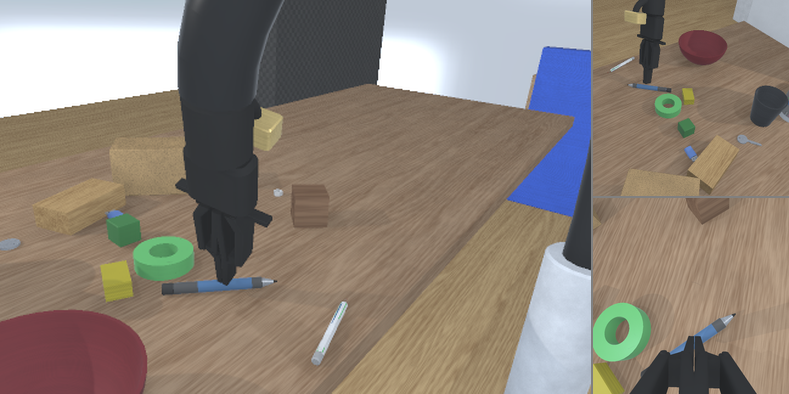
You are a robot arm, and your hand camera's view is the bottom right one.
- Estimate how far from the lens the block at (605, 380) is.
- 0.160 meters.
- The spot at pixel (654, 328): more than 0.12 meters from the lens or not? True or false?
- True.
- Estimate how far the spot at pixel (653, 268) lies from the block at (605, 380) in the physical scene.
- 0.144 meters.
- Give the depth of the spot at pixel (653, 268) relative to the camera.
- 0.215 meters.
